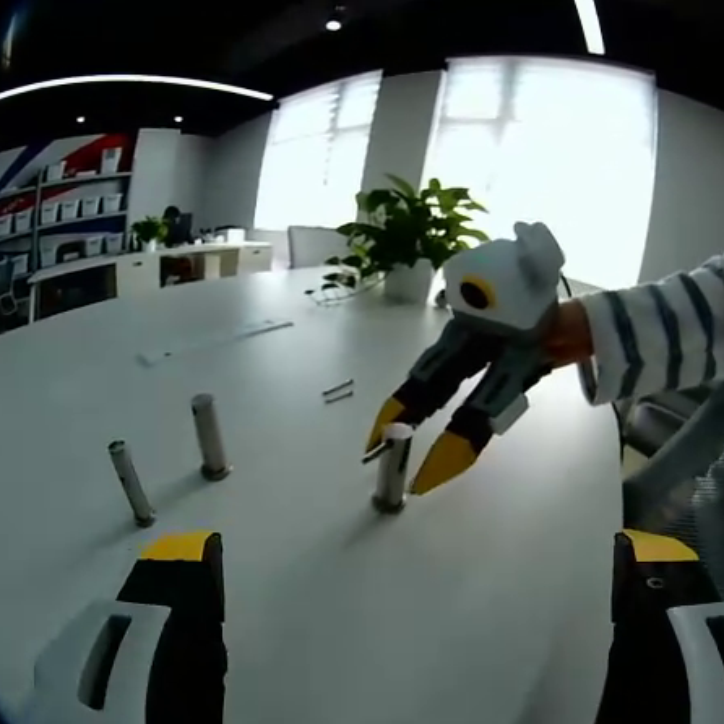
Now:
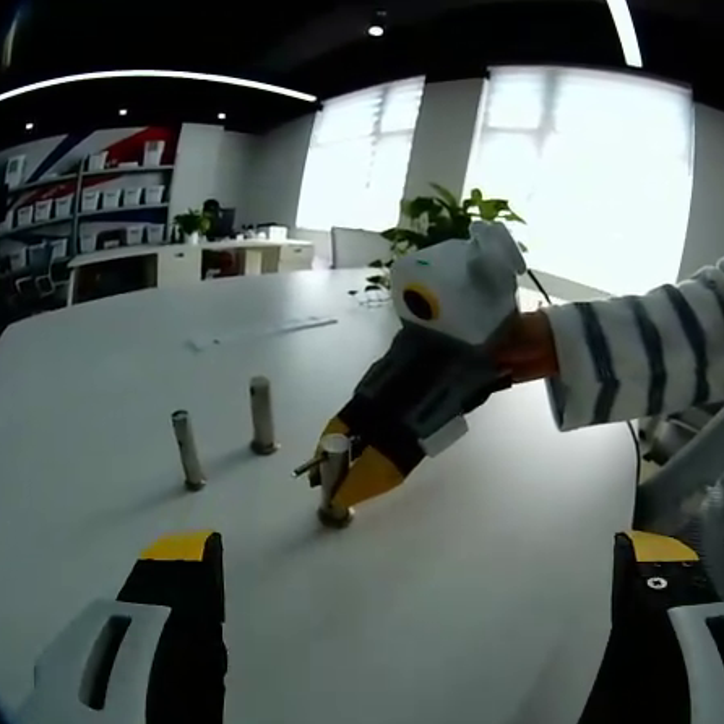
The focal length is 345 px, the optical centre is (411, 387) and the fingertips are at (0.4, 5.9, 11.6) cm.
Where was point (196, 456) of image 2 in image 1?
[141, 489]
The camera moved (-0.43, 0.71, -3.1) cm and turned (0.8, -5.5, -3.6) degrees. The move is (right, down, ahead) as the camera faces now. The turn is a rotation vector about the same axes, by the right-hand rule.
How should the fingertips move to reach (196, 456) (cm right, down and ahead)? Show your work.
Match in image 1: (141, 489)
Lens distortion: too large to triangulate
Estimated depth ≈ 21.2 cm
Right of the camera ≈ -15.7 cm
Down from the camera ≈ 5.0 cm
Offset = (right, down, depth) - fingertips = (-15.7, 5.0, 21.2) - (0.4, 5.9, 11.6) = (-16.1, -0.9, 9.6) cm
Between the fingers? no
